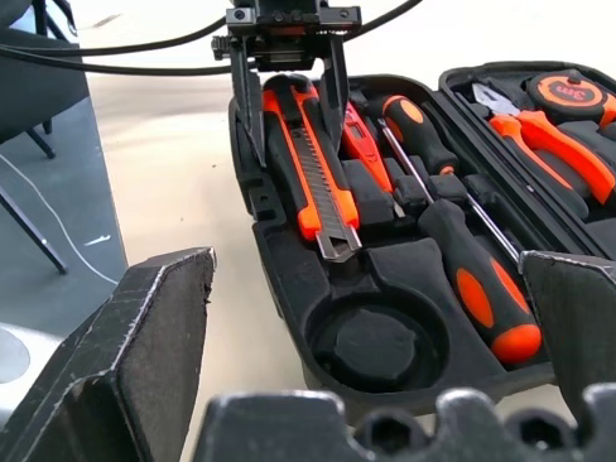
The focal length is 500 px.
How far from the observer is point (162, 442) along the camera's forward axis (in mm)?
70

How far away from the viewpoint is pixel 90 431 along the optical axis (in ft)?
0.20

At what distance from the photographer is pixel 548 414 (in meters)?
0.05

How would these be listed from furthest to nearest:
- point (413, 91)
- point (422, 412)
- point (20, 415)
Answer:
point (413, 91), point (422, 412), point (20, 415)

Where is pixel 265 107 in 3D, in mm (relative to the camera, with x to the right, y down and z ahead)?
(-23, -70, 289)

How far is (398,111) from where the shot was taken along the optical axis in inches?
13.09

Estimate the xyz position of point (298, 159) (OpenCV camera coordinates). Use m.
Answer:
(-0.004, -0.037, 0.263)

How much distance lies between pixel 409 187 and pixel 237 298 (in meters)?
0.11

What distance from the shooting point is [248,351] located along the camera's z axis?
218mm

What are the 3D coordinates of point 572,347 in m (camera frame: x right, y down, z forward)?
(0.045, 0.020, 0.081)

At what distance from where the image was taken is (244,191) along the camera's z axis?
10.29 inches

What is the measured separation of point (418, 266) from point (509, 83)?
8.48 inches

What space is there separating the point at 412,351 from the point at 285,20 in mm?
178

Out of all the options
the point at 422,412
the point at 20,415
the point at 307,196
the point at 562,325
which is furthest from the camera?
the point at 307,196

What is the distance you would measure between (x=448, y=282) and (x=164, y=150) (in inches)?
8.04

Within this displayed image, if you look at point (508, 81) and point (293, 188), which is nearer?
point (293, 188)

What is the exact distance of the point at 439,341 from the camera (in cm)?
20.3

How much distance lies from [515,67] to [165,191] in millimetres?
275

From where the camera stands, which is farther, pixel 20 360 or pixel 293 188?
pixel 20 360

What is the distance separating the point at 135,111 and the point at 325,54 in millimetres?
154

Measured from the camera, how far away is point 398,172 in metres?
0.29

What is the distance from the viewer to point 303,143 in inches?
10.69

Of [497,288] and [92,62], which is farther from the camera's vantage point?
[92,62]
